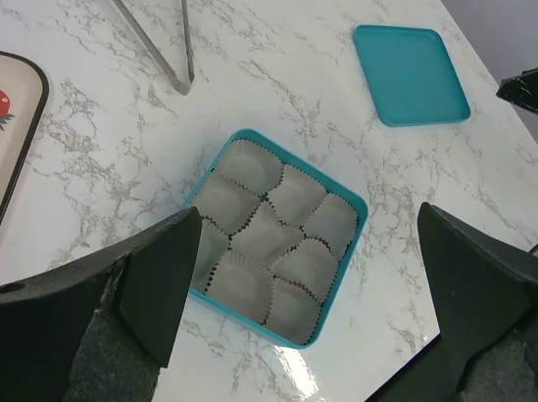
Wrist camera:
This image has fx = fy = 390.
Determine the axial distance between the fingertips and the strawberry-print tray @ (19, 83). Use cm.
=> The strawberry-print tray @ (19, 83) is 25 centimeters ahead.
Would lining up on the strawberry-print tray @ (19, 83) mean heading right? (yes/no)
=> no
